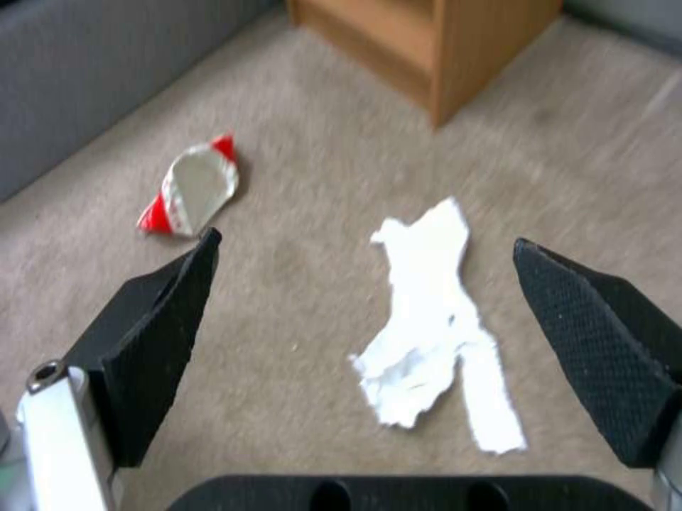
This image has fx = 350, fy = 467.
The estimated depth of pixel (x=137, y=128) from the camera is six hundred thirty-eight millimetres.
Measured from the camera, pixel (x=125, y=260) sits behind the crumpled white tissue near (x=426, y=326) by one hundred forty-three millimetres.
From the camera's viewpoint, the farther of the red-and-white snack packet near (x=191, y=186) and pixel (x=582, y=231) is the red-and-white snack packet near (x=191, y=186).
Pixel (x=160, y=159) appears at a camera distance of five hundred eighty-three millimetres.
The distance between the camera and pixel (x=604, y=169) comes out to four hundred twenty-three millimetres.
Pixel (x=25, y=362) lies at roughly four hundred thirty-five millimetres from the camera.
The distance between the camera and pixel (x=646, y=221) comes out to three hundred eighty-one millimetres.
